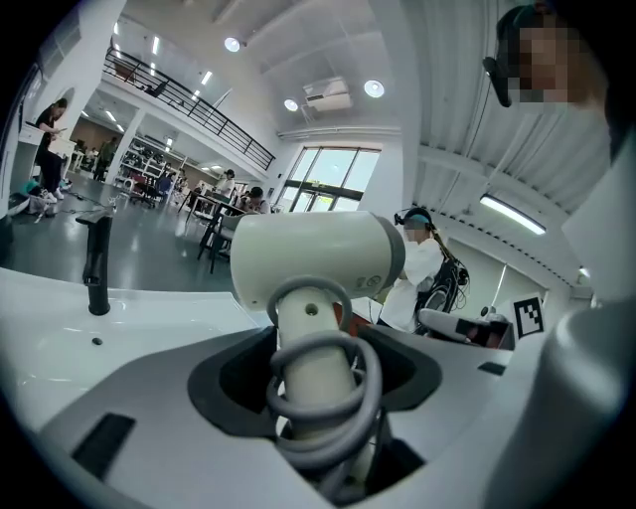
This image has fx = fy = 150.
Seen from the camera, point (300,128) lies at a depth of 522.0 centimeters.
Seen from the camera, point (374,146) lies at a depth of 412.0 centimeters.
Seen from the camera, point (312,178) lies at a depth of 531.8 centimeters.
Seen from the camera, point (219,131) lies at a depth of 386.8 centimeters.
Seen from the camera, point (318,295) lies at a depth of 9.2 centimeters.
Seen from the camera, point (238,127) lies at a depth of 430.8 centimeters.
